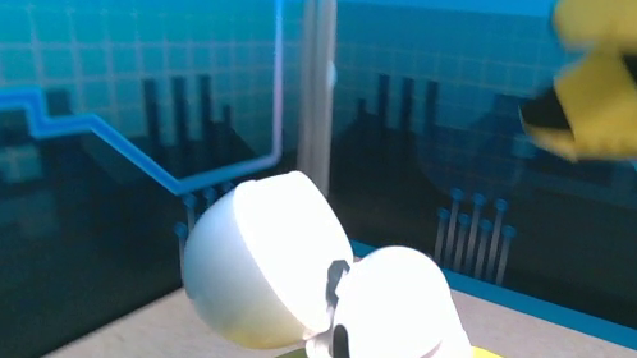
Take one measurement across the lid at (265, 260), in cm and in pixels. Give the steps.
Physical span ≈ 2.0 cm
Opposite edges: (227, 194), (309, 338)
Span in the image = √((309 − 227)² + (338 − 194)²) = 166 px
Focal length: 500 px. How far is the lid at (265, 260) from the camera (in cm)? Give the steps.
Depth = focal length × physical span ÷ span in the image = 500 × 2.0 ÷ 166 = 6.0 cm
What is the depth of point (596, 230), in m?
0.71
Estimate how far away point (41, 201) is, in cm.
52.2
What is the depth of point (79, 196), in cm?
55.9
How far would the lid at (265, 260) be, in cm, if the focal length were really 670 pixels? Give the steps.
Depth = focal length × physical span ÷ span in the image = 670 × 2.0 ÷ 166 = 8.1 cm
